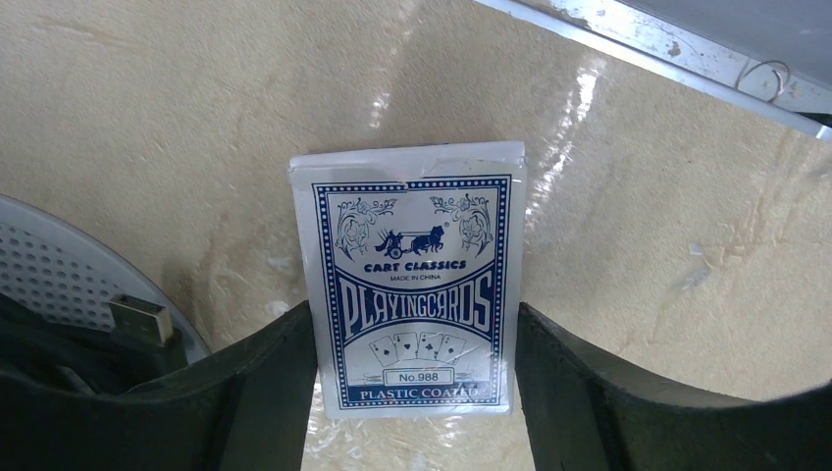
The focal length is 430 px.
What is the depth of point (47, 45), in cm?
12.1
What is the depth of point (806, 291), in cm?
15.6
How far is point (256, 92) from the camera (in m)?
0.128
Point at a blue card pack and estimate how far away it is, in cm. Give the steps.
Position in the image: (416, 285)
Opposite edges: (308, 287), (520, 277)
Apparent size = sqrt((520 - 308)^2 + (287 - 277)^2) = 212 px
True size ≈ 6.5 cm
Distance = focal length * true size / apparent size = 430 * 6.5 / 212 = 13.2 cm
